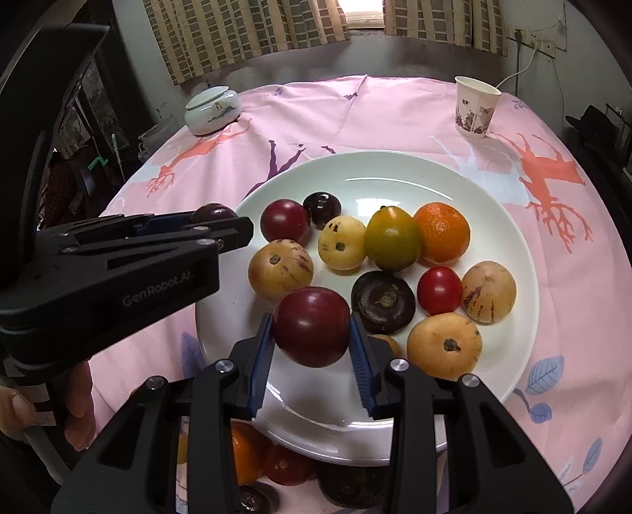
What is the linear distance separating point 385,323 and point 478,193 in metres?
0.143

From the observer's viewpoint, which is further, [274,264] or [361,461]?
[274,264]

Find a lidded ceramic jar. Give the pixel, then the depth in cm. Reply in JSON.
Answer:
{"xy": [212, 105], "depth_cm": 40.5}

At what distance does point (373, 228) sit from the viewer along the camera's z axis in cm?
15.0

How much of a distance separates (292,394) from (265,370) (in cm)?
6.5

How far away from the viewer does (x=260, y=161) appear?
31.4 cm

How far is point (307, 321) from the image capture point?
103 millimetres

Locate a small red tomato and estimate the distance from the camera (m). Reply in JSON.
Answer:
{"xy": [439, 290], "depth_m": 0.135}

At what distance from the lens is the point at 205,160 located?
363 millimetres

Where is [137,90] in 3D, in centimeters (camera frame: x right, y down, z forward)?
(-111.6, -106.9, 94.9)

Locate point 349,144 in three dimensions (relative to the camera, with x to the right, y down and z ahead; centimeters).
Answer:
(5.0, -15.4, 30.1)

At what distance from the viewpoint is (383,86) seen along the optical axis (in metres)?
0.411

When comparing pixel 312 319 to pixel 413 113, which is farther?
pixel 413 113

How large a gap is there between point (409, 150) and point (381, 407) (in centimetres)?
29.7

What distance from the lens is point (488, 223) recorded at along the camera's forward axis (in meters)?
0.163

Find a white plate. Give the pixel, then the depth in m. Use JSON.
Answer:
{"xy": [395, 174], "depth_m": 0.217}

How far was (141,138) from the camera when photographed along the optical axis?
78.2 centimetres

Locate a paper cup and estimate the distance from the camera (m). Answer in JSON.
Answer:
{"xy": [476, 107], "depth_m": 0.227}

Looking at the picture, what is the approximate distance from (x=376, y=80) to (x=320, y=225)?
47.9 centimetres

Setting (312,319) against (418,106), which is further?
(418,106)

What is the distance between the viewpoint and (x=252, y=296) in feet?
0.611

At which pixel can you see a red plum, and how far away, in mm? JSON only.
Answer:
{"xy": [312, 326], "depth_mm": 102}
